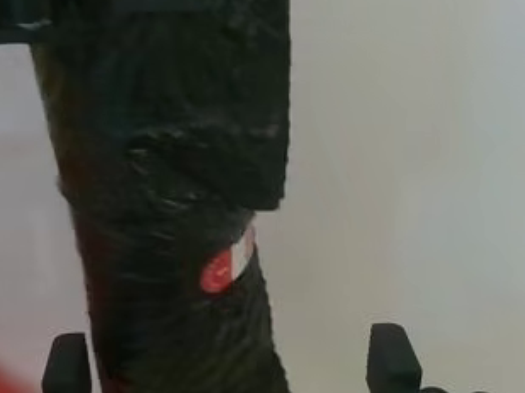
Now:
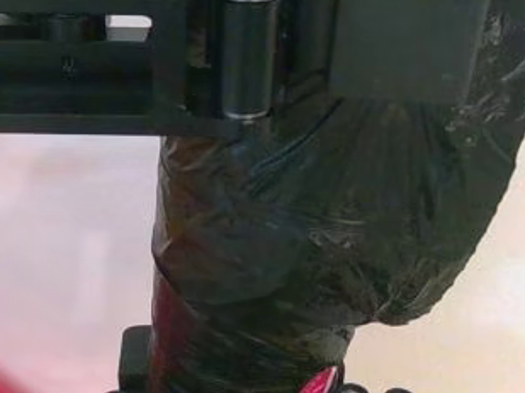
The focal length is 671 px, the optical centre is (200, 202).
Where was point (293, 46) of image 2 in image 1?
out of view
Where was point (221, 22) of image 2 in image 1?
out of view
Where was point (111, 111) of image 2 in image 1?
out of view
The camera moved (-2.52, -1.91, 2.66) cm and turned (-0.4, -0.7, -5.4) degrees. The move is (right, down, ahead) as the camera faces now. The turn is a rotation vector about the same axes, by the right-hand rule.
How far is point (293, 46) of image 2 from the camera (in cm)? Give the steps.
Same point in image 1: out of view, so can't triangulate
Estimated depth ≈ 8.6 cm
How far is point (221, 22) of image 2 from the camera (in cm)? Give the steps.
Same point in image 1: out of view, so can't triangulate
Estimated depth ≈ 7.8 cm
